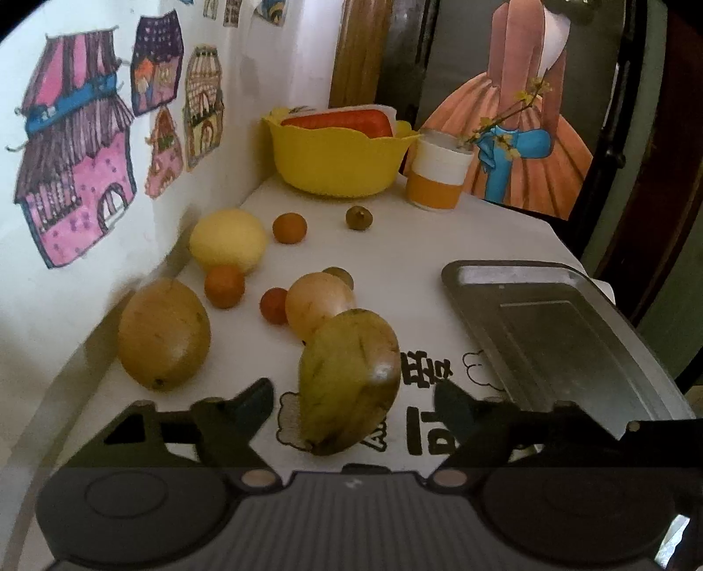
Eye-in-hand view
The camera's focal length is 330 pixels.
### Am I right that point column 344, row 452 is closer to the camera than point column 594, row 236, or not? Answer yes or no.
Yes.

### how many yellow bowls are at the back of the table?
just one

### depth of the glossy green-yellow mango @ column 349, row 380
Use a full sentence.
From the lens, the glossy green-yellow mango @ column 349, row 380 is about 140 mm away.

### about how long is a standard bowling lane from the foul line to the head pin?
it's about 18.3 meters, or 60 feet, long.

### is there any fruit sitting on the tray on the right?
no, it's empty

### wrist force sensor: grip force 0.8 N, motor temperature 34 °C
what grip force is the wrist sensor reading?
the grip force reads 0.8 N.

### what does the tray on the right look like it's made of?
it looks like it's made of metal.

